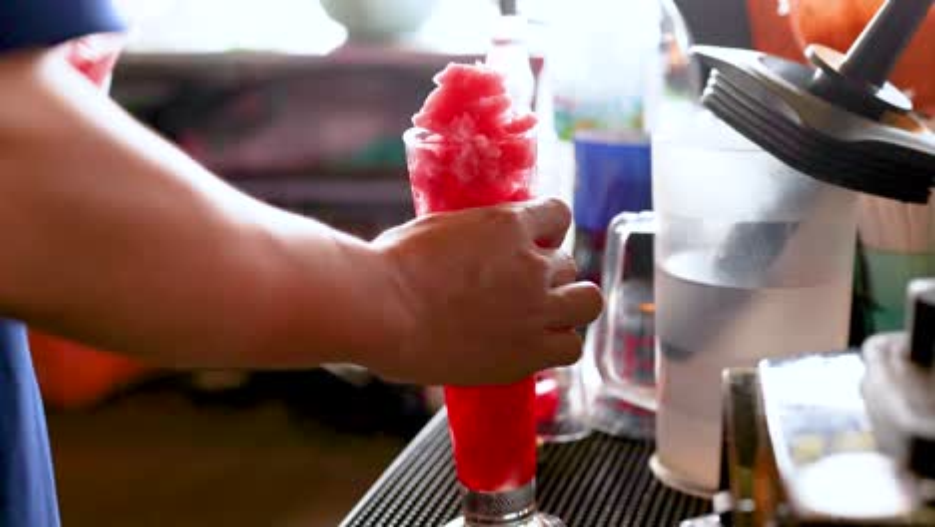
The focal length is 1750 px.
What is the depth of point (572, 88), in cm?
155.6
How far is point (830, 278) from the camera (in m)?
1.19
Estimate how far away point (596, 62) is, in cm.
156.4
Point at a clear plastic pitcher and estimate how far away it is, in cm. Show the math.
Position in the image: (736, 278)
Endpoints: (696, 494), (760, 150)
Span in pixels = sqrt((760 - 696)^2 + (494 - 150)^2) = 350 px
Physical span ≈ 24.0 cm
Depth = focal length * physical span / span in pixels = 1750 * 24.0 / 350 = 120.0 cm
